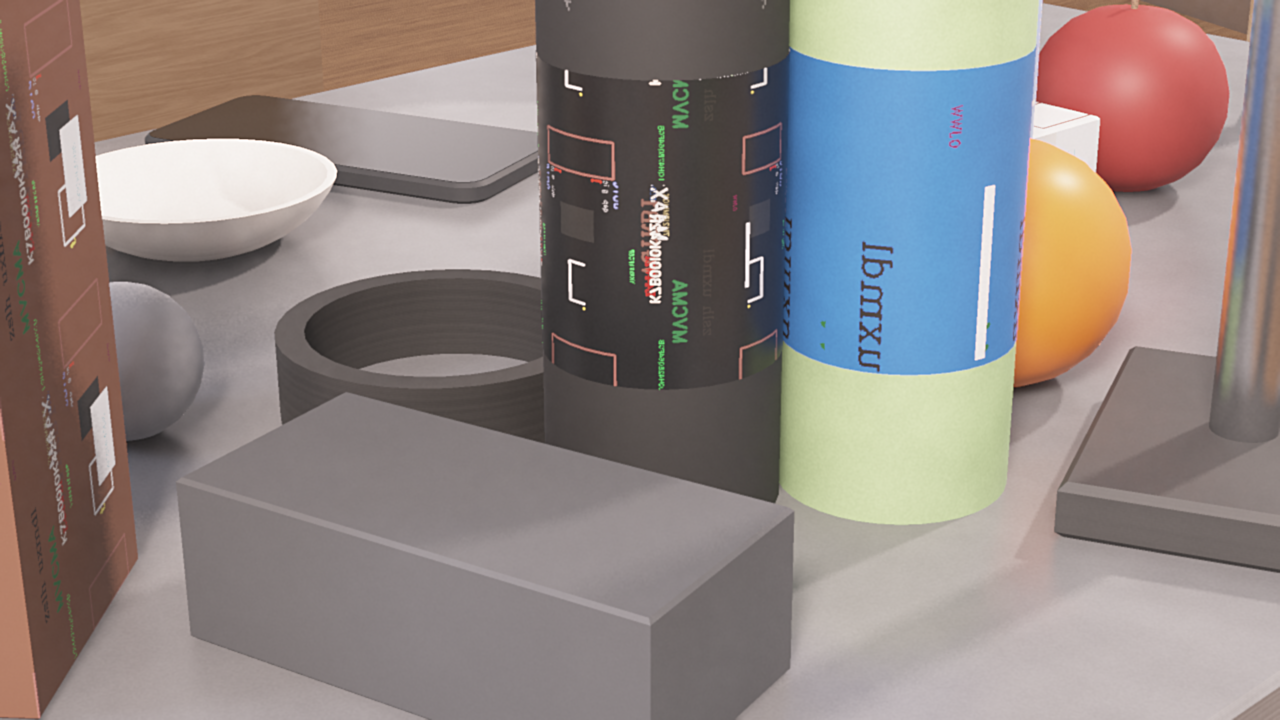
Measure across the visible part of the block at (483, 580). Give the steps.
Real size ~ 13.7 cm
Edge pixels: (178, 501), (790, 660)
Apparent size = sqrt((790 - 178)**2 + (660 - 501)**2) = 632 px
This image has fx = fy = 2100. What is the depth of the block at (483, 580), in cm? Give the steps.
Depth = focal length * real size / apparent size = 2100 * 13.7 / 632 = 45.5 cm
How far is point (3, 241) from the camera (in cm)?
41.0
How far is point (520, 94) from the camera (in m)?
0.906
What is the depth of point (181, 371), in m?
0.554
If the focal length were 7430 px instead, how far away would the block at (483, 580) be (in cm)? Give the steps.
Depth = focal length * real size / apparent size = 7430 * 13.7 / 632 = 161.1 cm
